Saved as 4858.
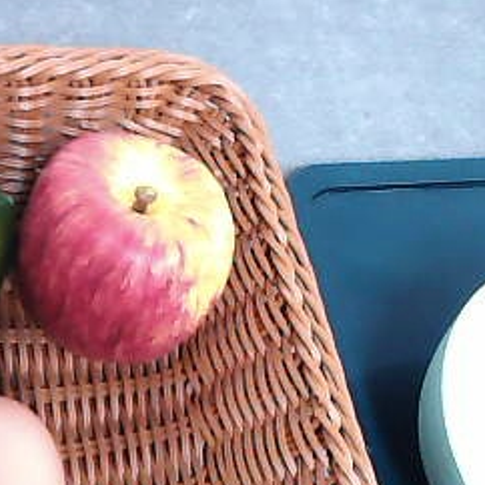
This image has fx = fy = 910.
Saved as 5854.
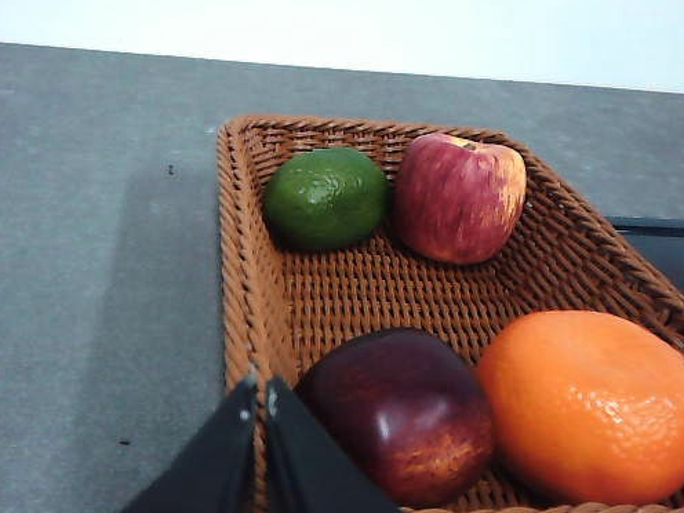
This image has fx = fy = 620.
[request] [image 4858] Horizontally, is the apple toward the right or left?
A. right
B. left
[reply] B.
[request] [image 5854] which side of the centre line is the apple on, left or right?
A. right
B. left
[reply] A.
